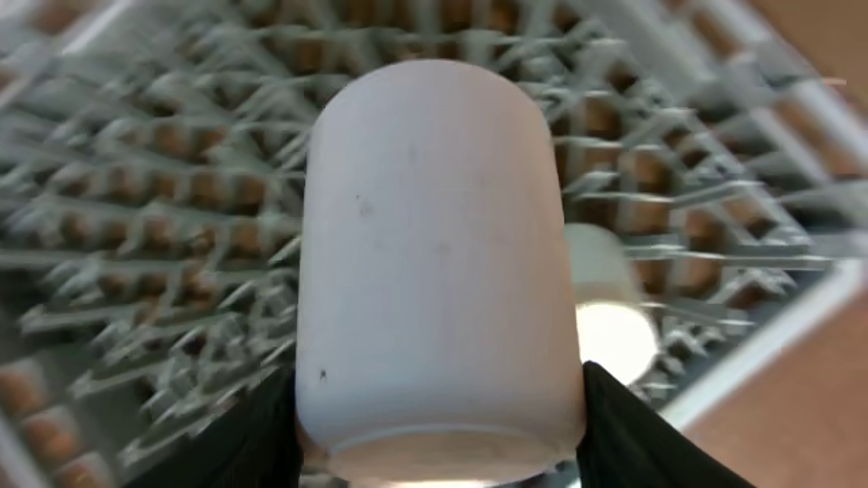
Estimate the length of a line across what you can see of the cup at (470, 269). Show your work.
Real span ≈ 5.6 cm
Opposite edges: (300, 273), (569, 268)
Span in the image = sqrt((569 - 300)^2 + (273 - 268)^2) = 269 px
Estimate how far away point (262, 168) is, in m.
0.342
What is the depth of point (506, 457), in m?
0.082
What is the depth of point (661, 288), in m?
0.325
